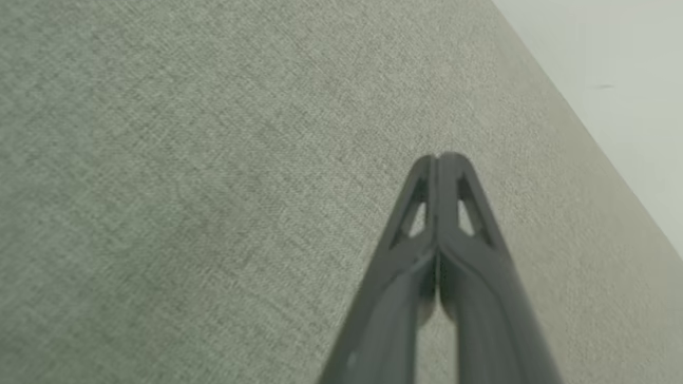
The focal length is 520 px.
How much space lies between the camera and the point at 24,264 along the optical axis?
0.474ft

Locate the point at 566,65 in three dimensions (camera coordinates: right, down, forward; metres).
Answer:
(0.275, -0.155, 0.582)

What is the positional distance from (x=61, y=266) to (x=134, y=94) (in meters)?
0.06

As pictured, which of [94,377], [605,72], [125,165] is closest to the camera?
[94,377]

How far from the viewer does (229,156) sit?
18.9 cm

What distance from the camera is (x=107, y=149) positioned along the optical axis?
16.8cm

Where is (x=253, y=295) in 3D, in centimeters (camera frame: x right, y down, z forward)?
(-2.8, 3.4, 18.0)

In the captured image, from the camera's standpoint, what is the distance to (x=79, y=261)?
152 mm

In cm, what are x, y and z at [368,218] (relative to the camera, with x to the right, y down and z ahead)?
(1.2, 1.1, 21.3)

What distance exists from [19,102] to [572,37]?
1.853ft

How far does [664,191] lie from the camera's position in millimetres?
632

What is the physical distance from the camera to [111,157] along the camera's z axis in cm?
16.8

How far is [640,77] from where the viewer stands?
1.829 feet

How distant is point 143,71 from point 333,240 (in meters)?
0.09

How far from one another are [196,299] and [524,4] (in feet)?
1.74

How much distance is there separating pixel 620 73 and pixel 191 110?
1.815ft

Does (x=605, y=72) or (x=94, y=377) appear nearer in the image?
(x=94, y=377)

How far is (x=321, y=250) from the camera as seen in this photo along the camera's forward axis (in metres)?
0.20

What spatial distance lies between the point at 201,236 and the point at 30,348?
5.4 cm

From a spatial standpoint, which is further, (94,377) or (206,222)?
(206,222)

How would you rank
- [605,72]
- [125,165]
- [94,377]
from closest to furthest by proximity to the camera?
[94,377] < [125,165] < [605,72]

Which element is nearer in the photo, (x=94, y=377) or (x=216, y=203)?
(x=94, y=377)

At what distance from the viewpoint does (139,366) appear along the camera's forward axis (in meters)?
0.15
